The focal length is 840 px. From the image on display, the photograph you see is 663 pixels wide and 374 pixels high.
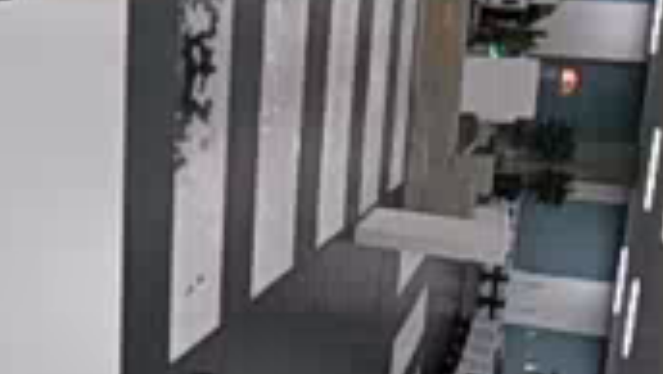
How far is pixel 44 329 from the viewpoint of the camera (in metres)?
0.570

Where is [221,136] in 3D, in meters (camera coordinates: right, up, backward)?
(-0.374, 0.168, -2.825)

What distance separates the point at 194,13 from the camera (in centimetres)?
251.3

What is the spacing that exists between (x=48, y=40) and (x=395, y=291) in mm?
6364

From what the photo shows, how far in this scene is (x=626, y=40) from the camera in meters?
13.294

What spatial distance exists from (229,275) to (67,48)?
8.307ft

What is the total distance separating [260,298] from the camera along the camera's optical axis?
342.3 cm

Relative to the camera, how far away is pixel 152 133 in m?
2.336

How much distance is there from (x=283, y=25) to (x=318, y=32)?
51.3 cm

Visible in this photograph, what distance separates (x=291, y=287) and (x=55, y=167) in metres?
3.339

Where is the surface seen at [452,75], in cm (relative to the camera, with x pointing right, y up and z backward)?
(109.9, 101.9, -774.3)

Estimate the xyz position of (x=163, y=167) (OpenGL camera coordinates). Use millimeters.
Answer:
(-492, 55, -2432)

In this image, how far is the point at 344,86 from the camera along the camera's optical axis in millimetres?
4409

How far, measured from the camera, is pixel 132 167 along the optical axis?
2.241 m

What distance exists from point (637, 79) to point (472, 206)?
7065mm

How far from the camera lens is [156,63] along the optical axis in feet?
7.584

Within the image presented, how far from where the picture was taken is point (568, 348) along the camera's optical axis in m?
14.044
